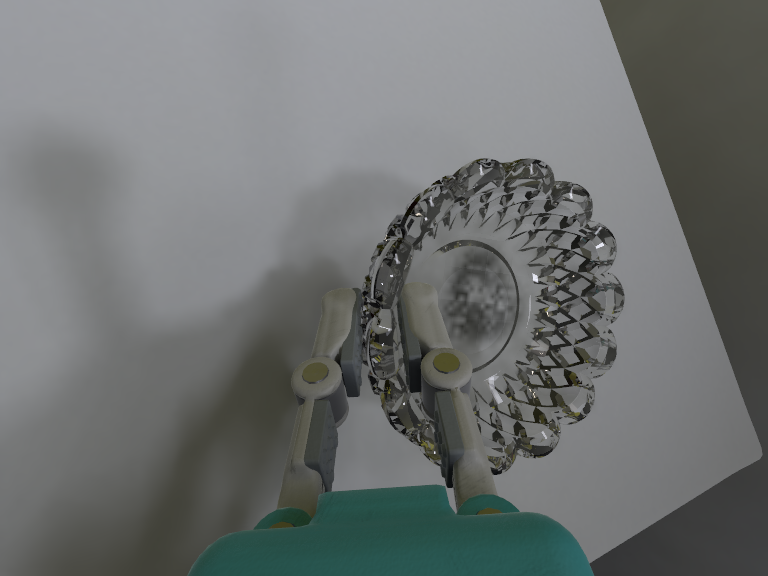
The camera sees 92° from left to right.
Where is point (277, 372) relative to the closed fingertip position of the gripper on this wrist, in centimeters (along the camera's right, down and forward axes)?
(-4.5, 2.4, 3.9)

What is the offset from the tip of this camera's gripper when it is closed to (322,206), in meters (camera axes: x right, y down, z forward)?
(-0.030, -0.053, 0.065)

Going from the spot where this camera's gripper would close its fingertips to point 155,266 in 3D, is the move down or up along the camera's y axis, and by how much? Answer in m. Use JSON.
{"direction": "up", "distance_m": 0.021}

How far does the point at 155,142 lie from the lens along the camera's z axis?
0.533 feet

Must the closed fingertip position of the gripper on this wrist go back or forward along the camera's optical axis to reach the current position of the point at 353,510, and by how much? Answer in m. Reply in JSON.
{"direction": "back", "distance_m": 0.061}

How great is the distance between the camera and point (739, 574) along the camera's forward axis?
675mm

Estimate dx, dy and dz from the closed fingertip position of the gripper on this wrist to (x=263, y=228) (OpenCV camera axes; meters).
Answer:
(-0.055, -0.039, 0.052)

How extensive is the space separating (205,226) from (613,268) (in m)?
0.254

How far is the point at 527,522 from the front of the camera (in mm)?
53

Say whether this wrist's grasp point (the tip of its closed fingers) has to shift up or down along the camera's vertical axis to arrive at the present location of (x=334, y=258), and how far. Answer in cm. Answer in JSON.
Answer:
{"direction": "up", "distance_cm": 2.6}

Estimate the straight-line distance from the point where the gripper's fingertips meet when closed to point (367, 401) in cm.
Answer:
6.5

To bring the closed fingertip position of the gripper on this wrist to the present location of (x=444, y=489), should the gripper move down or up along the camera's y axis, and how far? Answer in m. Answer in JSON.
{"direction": "down", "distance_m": 0.021}

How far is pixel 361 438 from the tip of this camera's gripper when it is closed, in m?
0.073

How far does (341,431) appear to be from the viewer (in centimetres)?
16.3

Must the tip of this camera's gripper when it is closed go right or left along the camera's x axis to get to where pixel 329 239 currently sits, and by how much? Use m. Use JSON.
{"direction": "left", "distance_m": 0.026}

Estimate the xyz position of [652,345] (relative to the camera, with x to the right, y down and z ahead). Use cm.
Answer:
(18.2, 3.9, 25.2)

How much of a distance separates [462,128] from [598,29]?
0.666ft

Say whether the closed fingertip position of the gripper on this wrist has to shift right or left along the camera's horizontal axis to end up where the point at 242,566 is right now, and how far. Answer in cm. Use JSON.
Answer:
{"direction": "left", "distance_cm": 1.8}

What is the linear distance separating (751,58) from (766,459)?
665 millimetres

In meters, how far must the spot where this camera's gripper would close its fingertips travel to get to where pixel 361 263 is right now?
0.071
